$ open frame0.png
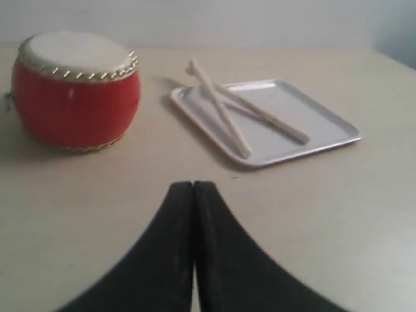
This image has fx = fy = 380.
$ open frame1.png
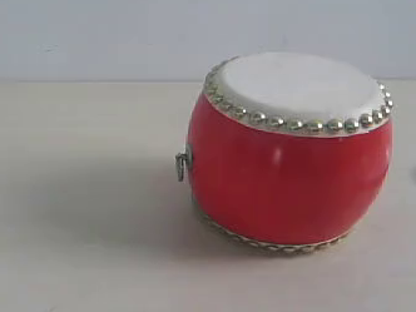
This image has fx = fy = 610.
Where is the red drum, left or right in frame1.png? Right
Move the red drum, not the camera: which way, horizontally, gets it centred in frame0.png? Right
